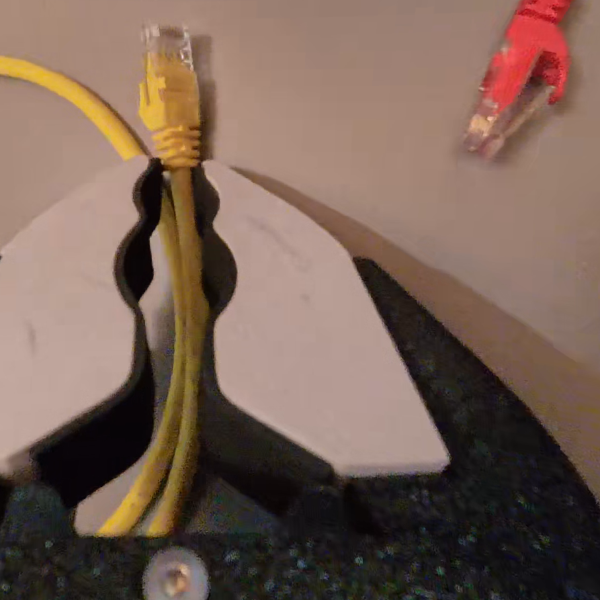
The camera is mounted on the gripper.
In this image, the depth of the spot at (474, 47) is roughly 13.3 cm.
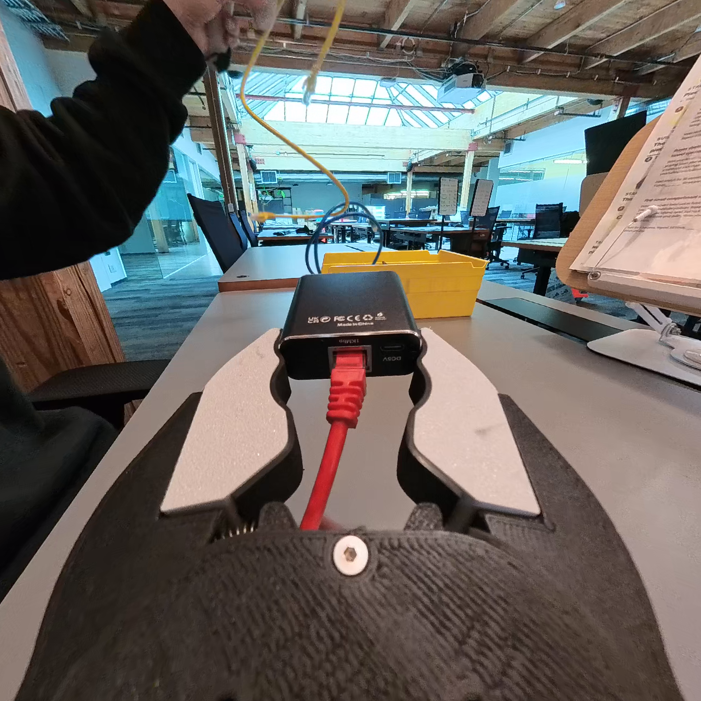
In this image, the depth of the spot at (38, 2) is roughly 329.7 cm.
